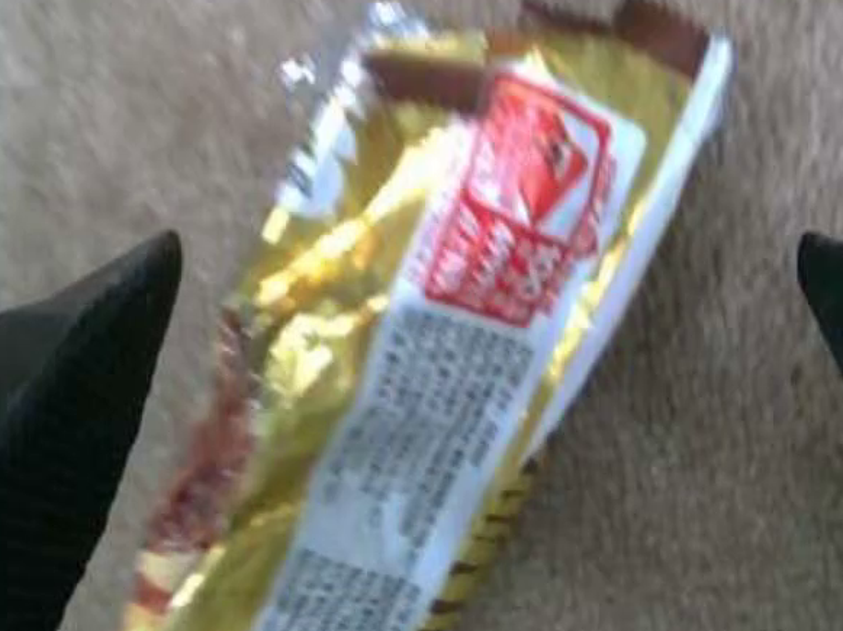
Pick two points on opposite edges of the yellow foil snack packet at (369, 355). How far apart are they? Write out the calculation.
Actual span ≈ 5.6 cm
Opposite edges: (233, 290), (544, 440)
Apparent span = sqrt((544 - 233)^2 + (440 - 290)^2) = 345 px
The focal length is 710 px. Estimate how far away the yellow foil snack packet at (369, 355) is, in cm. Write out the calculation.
Depth = focal length * actual span / apparent span = 710 * 5.6 / 345 = 11.5 cm
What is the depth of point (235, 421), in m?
0.12
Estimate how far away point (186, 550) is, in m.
0.12
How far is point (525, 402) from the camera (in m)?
0.12
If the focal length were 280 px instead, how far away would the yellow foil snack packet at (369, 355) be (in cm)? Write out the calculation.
Depth = focal length * actual span / apparent span = 280 * 5.6 / 345 = 4.5 cm
